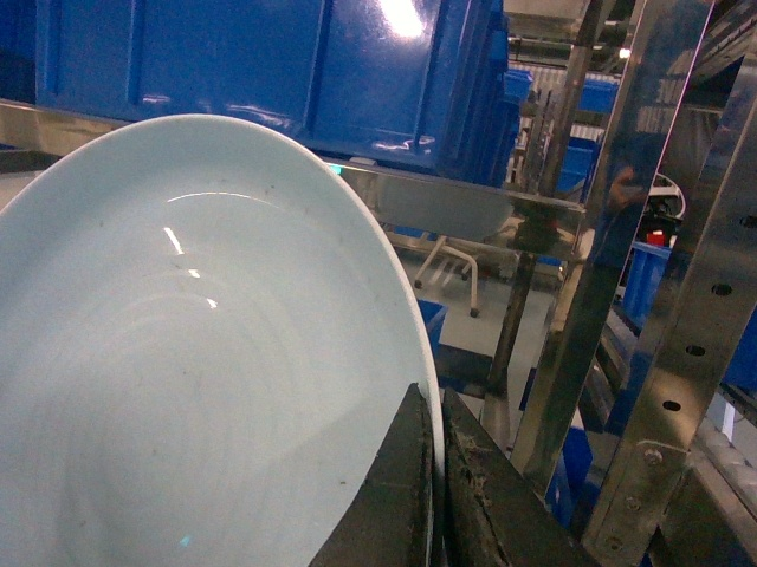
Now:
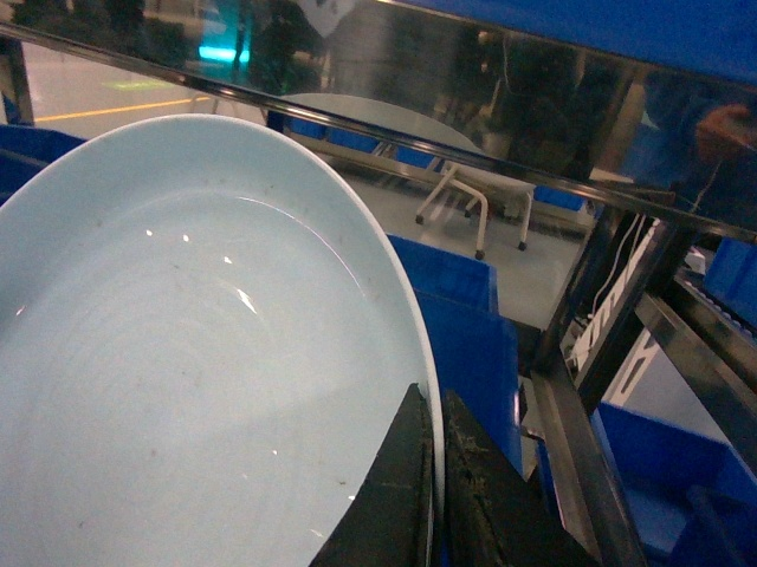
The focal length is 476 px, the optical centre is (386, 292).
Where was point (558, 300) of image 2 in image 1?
[500, 330]
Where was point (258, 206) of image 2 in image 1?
moved
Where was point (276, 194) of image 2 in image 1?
moved
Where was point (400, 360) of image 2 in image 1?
moved
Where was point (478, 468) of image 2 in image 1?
on the gripper
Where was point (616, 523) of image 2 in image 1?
hidden
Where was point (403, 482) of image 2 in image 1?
on the gripper
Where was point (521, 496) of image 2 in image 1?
on the gripper
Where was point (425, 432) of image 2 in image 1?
on the gripper
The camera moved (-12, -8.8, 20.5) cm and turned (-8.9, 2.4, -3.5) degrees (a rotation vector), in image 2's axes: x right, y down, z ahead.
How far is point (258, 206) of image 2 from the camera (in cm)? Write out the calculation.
Match in image 1: it moved, so can't triangulate
Estimated depth ~ 13.2 cm
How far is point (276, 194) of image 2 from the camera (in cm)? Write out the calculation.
Match in image 1: it moved, so can't triangulate
Estimated depth ~ 12.7 cm
